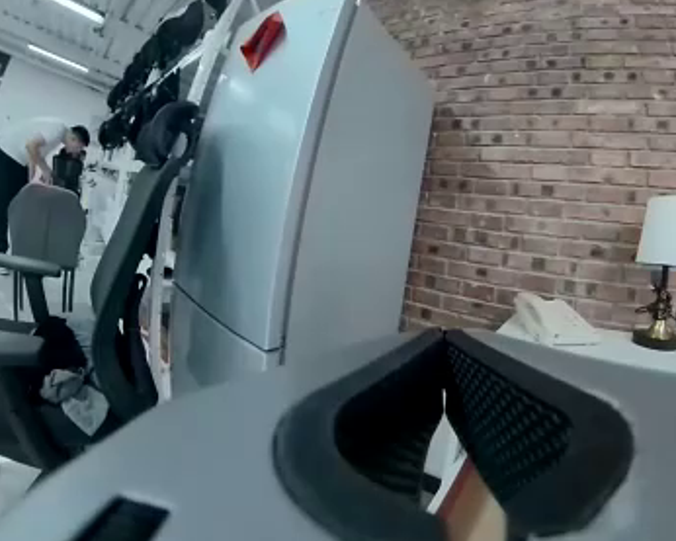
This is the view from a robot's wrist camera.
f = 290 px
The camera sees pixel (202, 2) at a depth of 100 centimeters.
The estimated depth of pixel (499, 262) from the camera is 84 centimeters.
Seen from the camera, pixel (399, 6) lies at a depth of 105 centimeters.
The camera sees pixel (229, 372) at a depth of 71 centimeters.
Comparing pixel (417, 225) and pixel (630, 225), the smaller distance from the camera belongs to pixel (630, 225).
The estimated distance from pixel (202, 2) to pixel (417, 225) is 137 centimeters.
